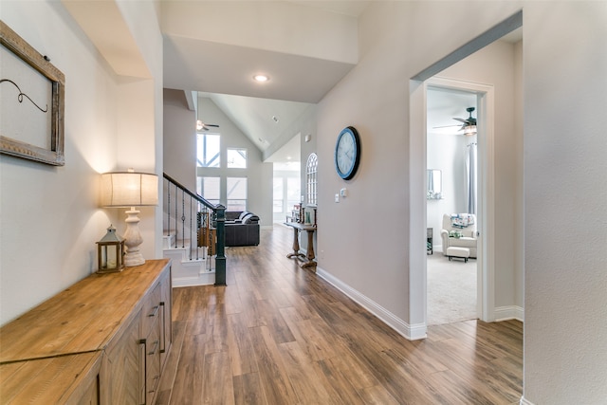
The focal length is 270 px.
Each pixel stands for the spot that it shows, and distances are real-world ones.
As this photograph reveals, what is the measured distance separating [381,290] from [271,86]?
290cm

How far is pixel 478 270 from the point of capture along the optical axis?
9.16 ft

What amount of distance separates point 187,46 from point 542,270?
3327mm

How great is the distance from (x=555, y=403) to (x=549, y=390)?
5cm

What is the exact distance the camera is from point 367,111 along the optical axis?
296 centimetres

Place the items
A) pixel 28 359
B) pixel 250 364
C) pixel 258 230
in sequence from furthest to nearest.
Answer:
pixel 258 230 → pixel 250 364 → pixel 28 359

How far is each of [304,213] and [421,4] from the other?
14.4 ft

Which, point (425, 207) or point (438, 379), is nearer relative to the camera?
point (438, 379)

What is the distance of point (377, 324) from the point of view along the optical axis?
261 cm

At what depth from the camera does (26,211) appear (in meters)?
1.14

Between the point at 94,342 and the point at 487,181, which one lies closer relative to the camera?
the point at 94,342

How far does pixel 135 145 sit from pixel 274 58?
1686mm

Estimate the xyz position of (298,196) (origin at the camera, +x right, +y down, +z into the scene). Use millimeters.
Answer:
(-270, -295, 13836)

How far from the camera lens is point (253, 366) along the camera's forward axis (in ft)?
6.48

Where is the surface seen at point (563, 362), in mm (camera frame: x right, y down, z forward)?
(1224, 754, 1257)

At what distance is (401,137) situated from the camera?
7.95 feet

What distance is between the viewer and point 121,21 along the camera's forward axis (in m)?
1.54

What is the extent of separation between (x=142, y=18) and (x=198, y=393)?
101 inches

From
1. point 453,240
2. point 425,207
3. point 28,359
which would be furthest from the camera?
point 453,240

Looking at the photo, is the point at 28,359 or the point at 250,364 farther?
the point at 250,364

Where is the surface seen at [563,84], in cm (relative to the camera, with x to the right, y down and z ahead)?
(123, -56, 126)

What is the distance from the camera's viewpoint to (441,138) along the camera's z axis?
22.1ft

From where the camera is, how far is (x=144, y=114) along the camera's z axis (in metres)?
2.16
